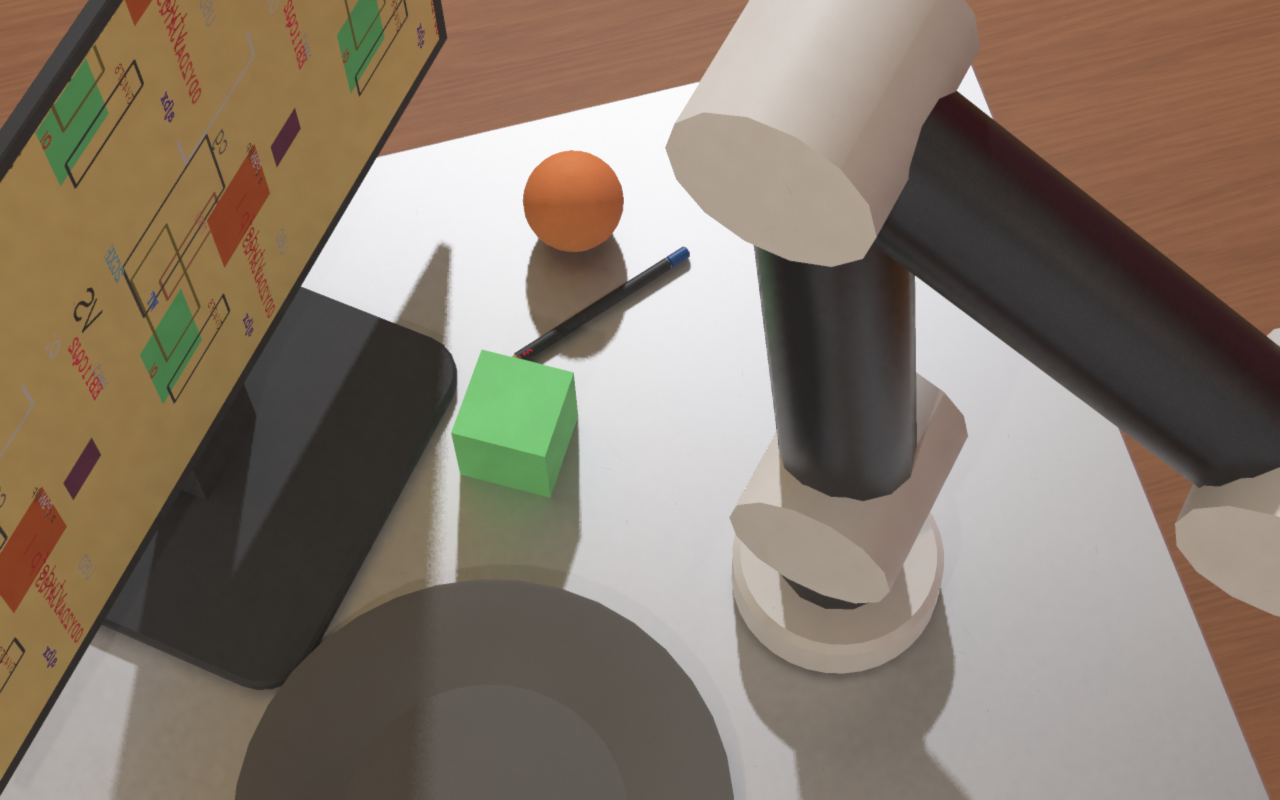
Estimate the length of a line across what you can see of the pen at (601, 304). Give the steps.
Actual size ≈ 11.5 cm
Edges: (519, 357), (687, 250)
Size in pixels = √((687 − 519)² + (357 − 250)²) = 199 px
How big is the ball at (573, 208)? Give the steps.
Actual size ≈ 5.6 cm
Edges: (573, 150), (573, 251)
Size in pixels = 251 − 150 = 101 px
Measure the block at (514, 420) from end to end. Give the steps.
Actual size ≈ 6.9 cm
Edges: (499, 483), (530, 361)
Size in pixels = √((530 − 499)² + (483 − 361)²) = 126 px
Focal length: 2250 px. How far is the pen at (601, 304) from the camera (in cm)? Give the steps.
Depth = focal length × actual size / size in pixels = 2250 × 11.5 / 199 = 130.0 cm
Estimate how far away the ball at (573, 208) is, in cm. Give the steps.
Depth = focal length × actual size / size in pixels = 2250 × 5.6 / 101 = 124.8 cm
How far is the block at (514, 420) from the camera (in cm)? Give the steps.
Depth = focal length × actual size / size in pixels = 2250 × 6.9 / 126 = 123.2 cm
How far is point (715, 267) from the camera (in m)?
1.272
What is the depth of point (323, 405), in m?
1.227
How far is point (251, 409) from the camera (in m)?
1.214
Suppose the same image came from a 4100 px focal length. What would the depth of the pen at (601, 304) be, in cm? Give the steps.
Depth = focal length × actual size / size in pixels = 4100 × 11.5 / 199 = 236.9 cm
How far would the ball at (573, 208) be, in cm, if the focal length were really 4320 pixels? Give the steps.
Depth = focal length × actual size / size in pixels = 4320 × 5.6 / 101 = 239.5 cm
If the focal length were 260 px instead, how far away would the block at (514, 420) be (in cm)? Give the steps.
Depth = focal length × actual size / size in pixels = 260 × 6.9 / 126 = 14.2 cm
